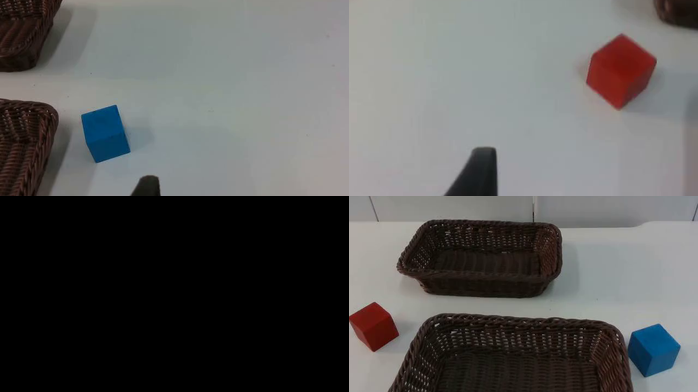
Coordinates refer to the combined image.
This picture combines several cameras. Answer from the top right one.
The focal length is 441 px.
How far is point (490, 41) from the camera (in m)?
0.538
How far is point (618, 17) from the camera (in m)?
0.567
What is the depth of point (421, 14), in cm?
56.7
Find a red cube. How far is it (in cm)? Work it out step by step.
Position in the image: (622, 70)
Endpoints: (599, 94), (640, 46)
Apparent span = sqrt((640 - 599)**2 + (94 - 46)**2) = 63 px
Real span ~ 6.7 cm
Distance = focal length * real span / apparent span = 441 * 6.7 / 63 = 46.9 cm
